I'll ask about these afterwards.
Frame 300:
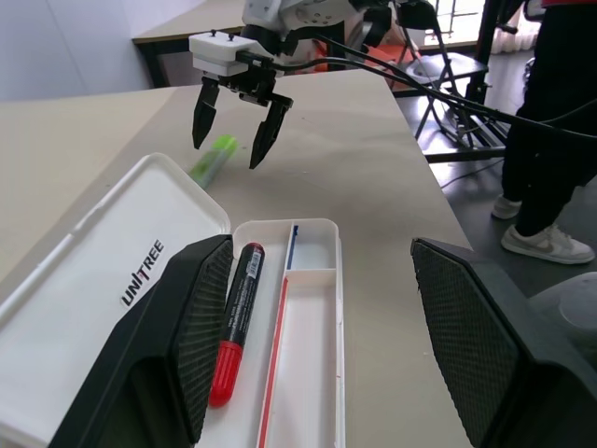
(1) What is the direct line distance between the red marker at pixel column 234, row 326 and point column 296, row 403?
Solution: roughly 5.8 cm
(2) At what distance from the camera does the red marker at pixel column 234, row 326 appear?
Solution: Looks like 22.5 cm.
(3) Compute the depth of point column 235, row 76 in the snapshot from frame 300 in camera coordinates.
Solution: Roughly 34.9 cm.
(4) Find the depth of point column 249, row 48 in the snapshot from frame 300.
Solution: Around 32.1 cm.
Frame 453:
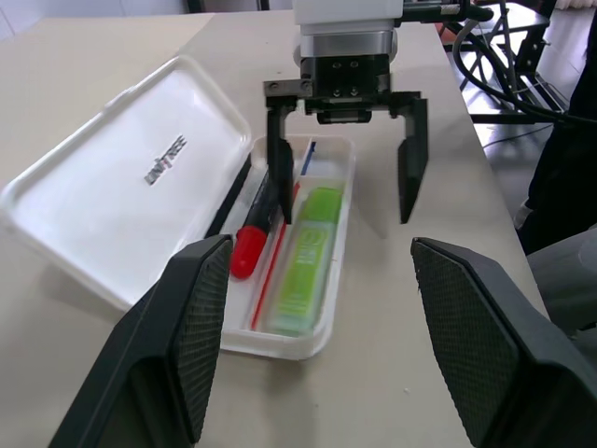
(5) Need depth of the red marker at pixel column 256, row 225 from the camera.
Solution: Around 24.4 cm.
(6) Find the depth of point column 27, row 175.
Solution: Roughly 14.3 cm.
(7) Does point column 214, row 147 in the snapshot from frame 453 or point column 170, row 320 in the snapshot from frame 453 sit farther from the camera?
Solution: It would be point column 214, row 147 in the snapshot from frame 453.
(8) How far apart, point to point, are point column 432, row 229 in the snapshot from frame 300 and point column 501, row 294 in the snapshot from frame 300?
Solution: They're about 24.8 cm apart.
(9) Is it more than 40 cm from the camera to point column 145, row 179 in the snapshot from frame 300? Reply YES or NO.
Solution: NO
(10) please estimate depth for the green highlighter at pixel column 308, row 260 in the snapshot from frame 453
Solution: Its depth is about 22.7 cm.
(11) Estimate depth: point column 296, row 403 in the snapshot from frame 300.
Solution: 19.8 cm or so.
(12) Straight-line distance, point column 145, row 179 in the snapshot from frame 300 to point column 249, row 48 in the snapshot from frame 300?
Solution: The distance is about 16.8 cm.
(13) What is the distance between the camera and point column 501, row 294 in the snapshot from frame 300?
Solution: Approximately 6.6 cm.
